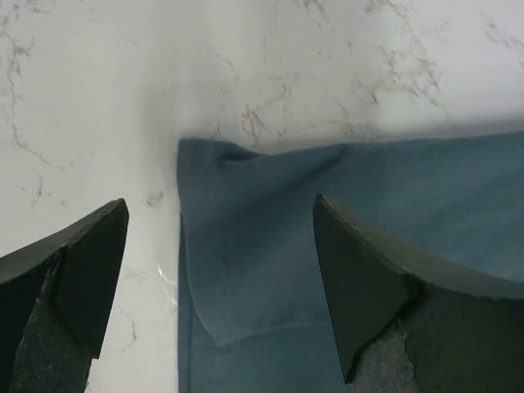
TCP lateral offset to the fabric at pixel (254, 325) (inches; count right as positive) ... 0.8
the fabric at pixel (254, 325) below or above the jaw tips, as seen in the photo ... below
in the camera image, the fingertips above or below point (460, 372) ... above
